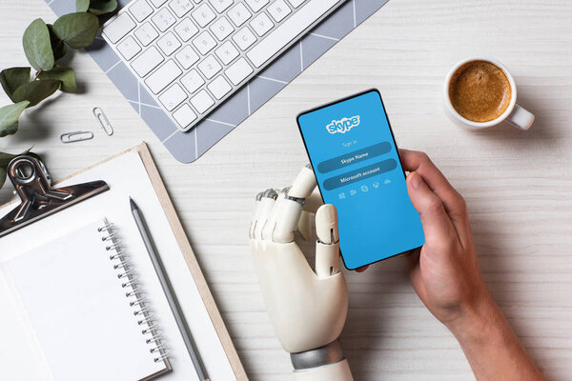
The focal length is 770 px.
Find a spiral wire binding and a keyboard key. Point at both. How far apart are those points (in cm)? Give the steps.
Spiral wire binding: at (133, 292), depth: about 67.9 cm
Keyboard key: at (163, 76), depth: about 68.9 cm
Offset across the image: about 19.4 cm
Depth offset = 68.9 - 67.9 = 1.0 cm
Distance = sqrt(offset across the image^2 + depth offset^2) = sqrt(19.4^2 + 1.0^2) = 19.4 cm
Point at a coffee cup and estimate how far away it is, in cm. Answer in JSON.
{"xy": [483, 95], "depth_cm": 67.1}
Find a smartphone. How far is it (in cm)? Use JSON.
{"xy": [362, 178], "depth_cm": 64.9}
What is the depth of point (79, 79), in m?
0.702
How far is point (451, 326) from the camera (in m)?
0.672
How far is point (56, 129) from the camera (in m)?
0.702
